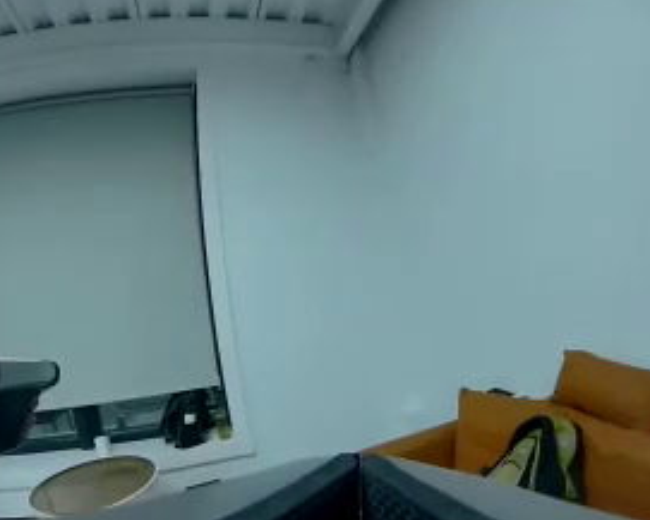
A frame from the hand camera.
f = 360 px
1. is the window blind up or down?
mostly down, small gap at the bottom
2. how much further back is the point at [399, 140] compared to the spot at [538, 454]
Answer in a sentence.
Compared with the spot at [538, 454], the point at [399, 140] is farther from the lens by 1.18 m.
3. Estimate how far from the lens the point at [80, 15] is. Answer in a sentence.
The point at [80, 15] sits 1.68 m from the camera.
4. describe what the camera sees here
A room corner with pale walls, a window with a roller blind, an orange-brown couch with a green and black item on it, a round lampshade-like object at lower left and dark-edged grey shapes along the bottom.
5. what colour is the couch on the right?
orange-brown
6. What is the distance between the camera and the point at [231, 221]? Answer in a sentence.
The point at [231, 221] appears at a camera distance of 1.98 m.
